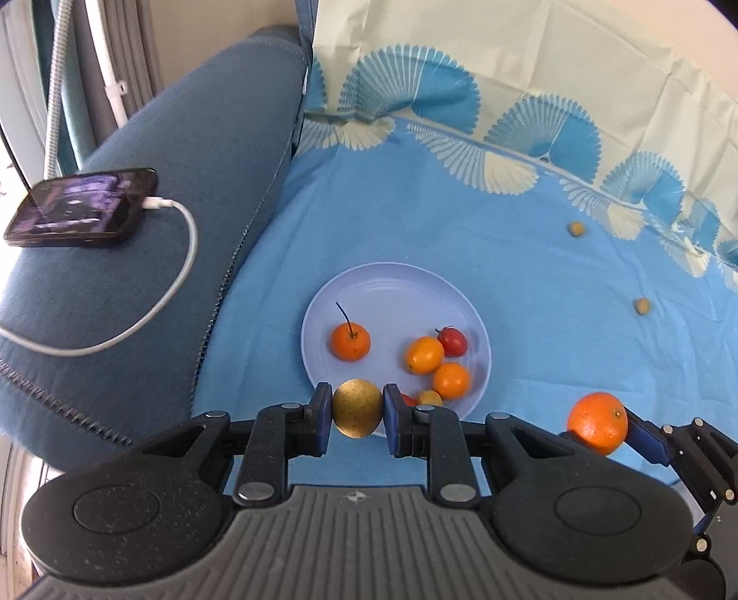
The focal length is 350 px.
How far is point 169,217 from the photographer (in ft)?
0.756

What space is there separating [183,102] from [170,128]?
6.1 centimetres

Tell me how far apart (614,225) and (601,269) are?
0.158 metres

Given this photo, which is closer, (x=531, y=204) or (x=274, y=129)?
(x=274, y=129)

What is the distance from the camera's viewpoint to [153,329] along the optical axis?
0.210 metres

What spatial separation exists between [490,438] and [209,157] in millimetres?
326

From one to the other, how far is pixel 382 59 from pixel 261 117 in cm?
25.6

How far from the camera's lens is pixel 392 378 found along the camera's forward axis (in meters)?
0.328

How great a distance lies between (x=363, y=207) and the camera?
0.447 m

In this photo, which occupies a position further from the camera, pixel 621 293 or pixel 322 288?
pixel 621 293

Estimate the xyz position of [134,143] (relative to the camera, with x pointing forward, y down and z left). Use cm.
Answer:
(25.0, -15.9, 21.7)

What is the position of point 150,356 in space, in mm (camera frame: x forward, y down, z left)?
(206, 33, 145)

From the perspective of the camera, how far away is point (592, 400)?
15.2 centimetres

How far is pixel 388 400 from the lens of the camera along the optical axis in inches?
5.04

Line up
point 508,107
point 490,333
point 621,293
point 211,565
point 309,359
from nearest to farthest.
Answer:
1. point 211,565
2. point 309,359
3. point 490,333
4. point 621,293
5. point 508,107

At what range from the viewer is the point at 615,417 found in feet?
0.458

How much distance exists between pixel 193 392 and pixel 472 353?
27.1 centimetres

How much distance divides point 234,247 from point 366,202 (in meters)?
0.199

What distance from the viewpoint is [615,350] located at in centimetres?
38.1

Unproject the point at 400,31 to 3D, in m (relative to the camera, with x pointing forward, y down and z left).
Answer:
(0.423, -0.454, -0.066)

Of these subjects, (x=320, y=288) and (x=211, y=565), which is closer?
(x=211, y=565)

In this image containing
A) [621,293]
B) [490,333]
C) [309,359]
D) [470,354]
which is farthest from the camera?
[621,293]

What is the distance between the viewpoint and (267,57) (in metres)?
0.419
